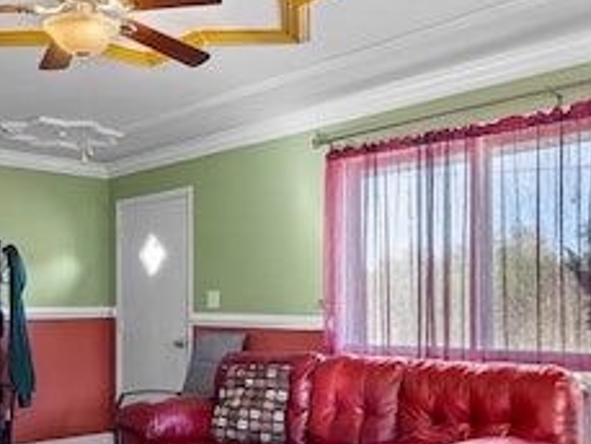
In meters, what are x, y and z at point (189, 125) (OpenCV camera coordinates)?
(-0.74, -0.67, 5.22)

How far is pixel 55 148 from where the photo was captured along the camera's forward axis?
605 cm

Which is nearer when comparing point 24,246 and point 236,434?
point 236,434

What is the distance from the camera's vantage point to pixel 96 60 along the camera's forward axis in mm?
3985

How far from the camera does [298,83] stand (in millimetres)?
4286

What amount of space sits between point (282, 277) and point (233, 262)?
541 millimetres

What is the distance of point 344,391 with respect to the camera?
3746 mm

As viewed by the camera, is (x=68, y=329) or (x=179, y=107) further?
(x=68, y=329)

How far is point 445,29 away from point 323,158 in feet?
4.54

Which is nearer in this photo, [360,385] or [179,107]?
[360,385]

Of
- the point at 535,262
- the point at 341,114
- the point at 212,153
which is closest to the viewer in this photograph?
the point at 535,262

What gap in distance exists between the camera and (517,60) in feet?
12.2

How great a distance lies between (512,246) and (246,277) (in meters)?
2.13

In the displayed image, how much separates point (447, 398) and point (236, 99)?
89.7 inches

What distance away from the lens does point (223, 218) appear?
5.40m

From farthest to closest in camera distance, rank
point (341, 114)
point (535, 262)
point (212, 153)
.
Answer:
point (212, 153) > point (341, 114) > point (535, 262)

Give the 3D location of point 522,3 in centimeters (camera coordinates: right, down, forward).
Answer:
(97, -92, 317)

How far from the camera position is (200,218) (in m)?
5.61

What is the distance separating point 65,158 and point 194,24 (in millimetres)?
3195

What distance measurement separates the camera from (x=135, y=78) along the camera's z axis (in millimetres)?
4260

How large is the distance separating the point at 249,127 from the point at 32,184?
2166 mm

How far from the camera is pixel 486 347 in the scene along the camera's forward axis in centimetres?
368

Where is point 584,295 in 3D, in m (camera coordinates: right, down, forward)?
(1.33, 0.34, 3.32)
